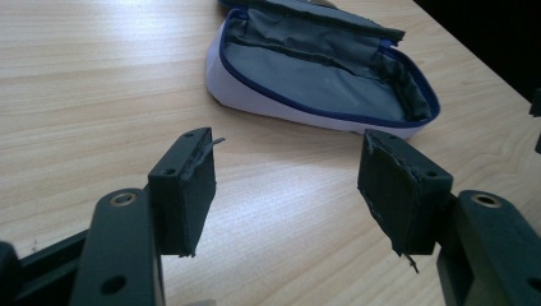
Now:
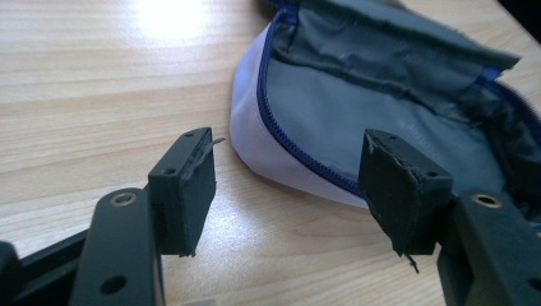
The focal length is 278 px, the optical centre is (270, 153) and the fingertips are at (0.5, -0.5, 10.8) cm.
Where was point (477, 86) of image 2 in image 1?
[379, 53]
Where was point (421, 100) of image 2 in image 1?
[341, 65]
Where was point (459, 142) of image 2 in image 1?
[371, 91]
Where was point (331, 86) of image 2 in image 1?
[275, 58]
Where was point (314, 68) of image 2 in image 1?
[262, 47]
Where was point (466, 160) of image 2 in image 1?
[377, 102]
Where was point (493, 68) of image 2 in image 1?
[386, 39]
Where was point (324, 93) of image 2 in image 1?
[272, 63]
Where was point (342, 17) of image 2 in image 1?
[278, 12]
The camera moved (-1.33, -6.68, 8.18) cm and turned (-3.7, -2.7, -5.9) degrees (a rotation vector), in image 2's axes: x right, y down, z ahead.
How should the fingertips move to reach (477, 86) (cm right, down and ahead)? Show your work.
In image 1: (379, 53)
Lens distortion: small
With the camera's turn undone = (379, 53) rotated by (3.7, 2.7, 5.9) degrees = (409, 43)
Shift in x = 409 - 477 = -68 px
Pixels from centre = 409 - 270 = 139 px
Depth = (focal length * move right - pixels from centre * move ahead) / shift = (278 * (-1.33) - 139 * 8.18) / (-68) = (-369.74 - 1137.02) / (-68) = -1506.76 / (-68) = 22.2 cm
Right of the camera ~ 16.7 cm
Down from the camera ~ -5.4 cm
From the fingertips = (right, down, depth) - fingertips = (16.7, -5.4, 22.2) - (0.5, -0.5, 10.8) = (16.2, -4.9, 11.4) cm
Between the fingers? no
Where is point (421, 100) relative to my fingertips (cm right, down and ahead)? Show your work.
In image 1: (341, 65)
Lens distortion: small
With the camera's turn undone = (341, 65) rotated by (3.7, 2.7, 5.9) degrees = (367, 52)
Shift in x = 367 - 421 = -54 px
Pixels from centre = 367 - 270 = 97 px
Depth = (focal length * move right - pixels from centre * move ahead) / shift = (278 * (-1.33) - 97 * 8.18) / (-54) = (-369.74 - 793.46) / (-54) = -1163.2 / (-54) = 21.5 cm
Right of the camera ~ 11.8 cm
Down from the camera ~ -4.2 cm
From the fingertips = (right, down, depth) - fingertips = (11.8, -4.2, 21.5) - (0.5, -0.5, 10.8) = (11.3, -3.7, 10.7) cm
Between the fingers? no
